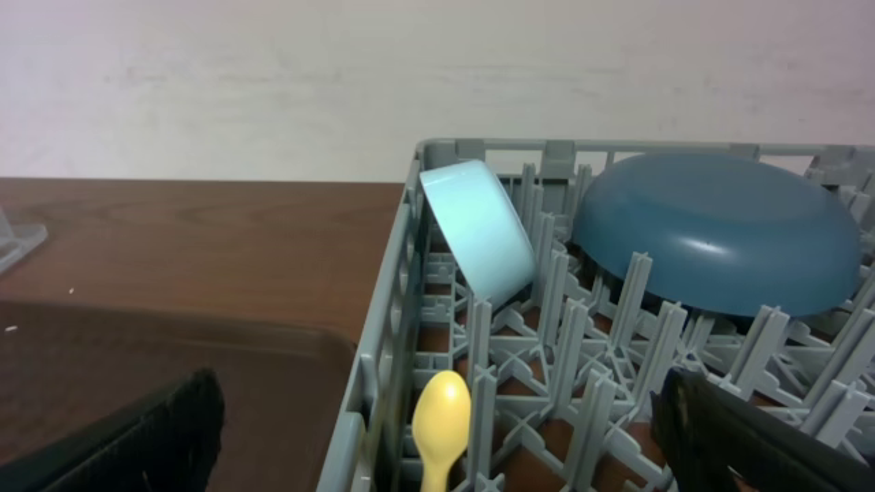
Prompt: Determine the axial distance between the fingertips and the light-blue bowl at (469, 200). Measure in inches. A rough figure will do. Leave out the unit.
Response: 8

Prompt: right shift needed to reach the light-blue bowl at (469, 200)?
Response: yes

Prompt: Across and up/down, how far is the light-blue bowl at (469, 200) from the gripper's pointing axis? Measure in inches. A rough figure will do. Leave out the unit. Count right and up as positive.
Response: [1, -1]

